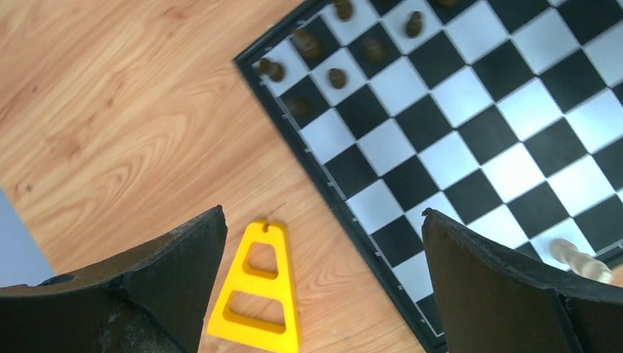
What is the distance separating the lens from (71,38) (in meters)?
0.36

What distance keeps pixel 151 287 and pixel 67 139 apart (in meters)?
0.37

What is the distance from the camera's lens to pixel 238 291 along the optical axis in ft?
1.15

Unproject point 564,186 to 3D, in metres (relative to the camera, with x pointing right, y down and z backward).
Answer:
(0.197, 0.008, -0.255)

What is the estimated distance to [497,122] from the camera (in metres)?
0.26

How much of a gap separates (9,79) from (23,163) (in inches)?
3.60

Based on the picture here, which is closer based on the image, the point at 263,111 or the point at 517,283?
the point at 517,283

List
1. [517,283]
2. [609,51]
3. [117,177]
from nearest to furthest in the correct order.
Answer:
[517,283]
[609,51]
[117,177]

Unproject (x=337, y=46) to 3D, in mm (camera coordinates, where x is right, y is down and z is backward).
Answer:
(22, -108, -283)

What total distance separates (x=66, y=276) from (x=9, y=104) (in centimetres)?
42.9

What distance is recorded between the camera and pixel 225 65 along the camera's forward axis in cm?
32.9

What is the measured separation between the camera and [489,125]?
263 millimetres

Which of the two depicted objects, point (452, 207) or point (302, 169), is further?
point (302, 169)

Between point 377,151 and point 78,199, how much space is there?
0.33 meters

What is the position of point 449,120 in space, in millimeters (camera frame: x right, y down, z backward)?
(111, -45, -269)

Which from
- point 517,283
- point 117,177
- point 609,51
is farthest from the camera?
point 117,177

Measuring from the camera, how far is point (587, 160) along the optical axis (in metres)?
0.25

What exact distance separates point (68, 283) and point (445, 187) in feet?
0.85

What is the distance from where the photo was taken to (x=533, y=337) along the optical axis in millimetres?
69

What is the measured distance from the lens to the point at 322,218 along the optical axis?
0.32m

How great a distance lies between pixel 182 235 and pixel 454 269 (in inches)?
3.46

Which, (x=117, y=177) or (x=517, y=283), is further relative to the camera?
(x=117, y=177)

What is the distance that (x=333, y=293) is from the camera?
329 millimetres
